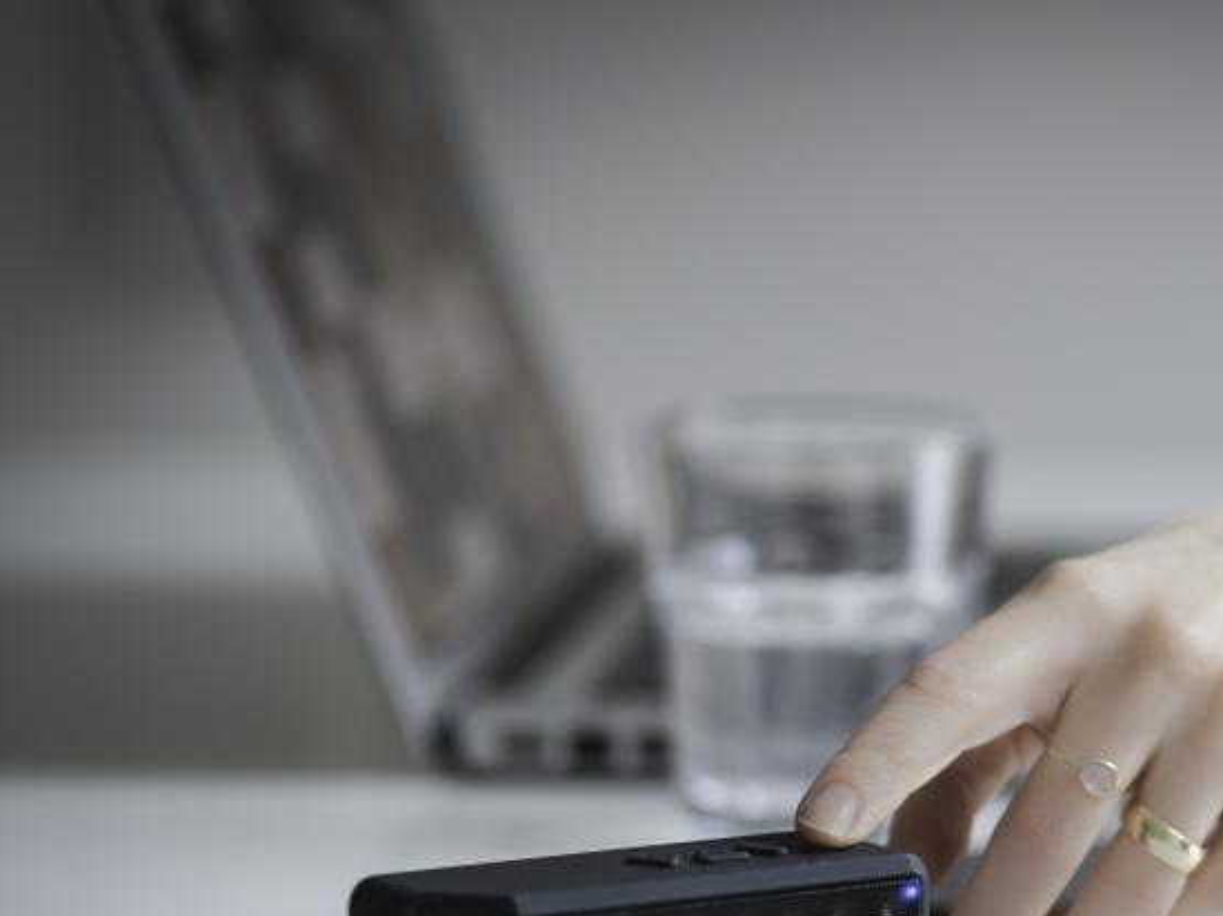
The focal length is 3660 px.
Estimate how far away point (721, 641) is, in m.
1.013
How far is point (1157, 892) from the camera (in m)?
0.820
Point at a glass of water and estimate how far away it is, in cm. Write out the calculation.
Location: (803, 579)
Edge pixels: (701, 810), (883, 401)
Apparent size = √((883 − 701)² + (810 − 401)²) = 448 px
Real size ≈ 12.6 cm
Distance = focal length × real size ÷ apparent size = 3660 × 12.6 ÷ 448 = 102.9 cm
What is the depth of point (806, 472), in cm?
102.8
